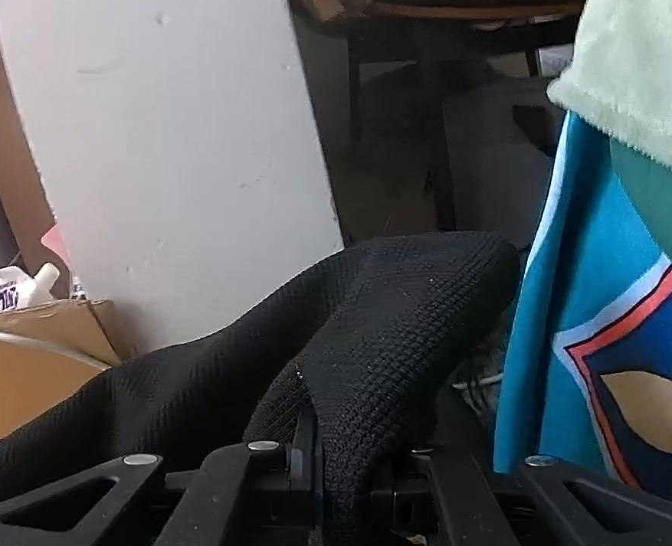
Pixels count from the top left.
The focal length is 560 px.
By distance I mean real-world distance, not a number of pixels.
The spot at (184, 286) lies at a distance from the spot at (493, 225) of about 346 mm.
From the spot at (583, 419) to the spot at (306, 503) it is 211 mm.
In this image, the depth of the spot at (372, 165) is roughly 813 mm.
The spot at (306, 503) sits 90 mm from the camera.
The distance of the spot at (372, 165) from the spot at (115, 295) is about 452 mm.
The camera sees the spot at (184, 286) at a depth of 479 mm.
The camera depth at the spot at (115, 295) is 477 mm.
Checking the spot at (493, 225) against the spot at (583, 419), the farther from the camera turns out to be the spot at (493, 225).
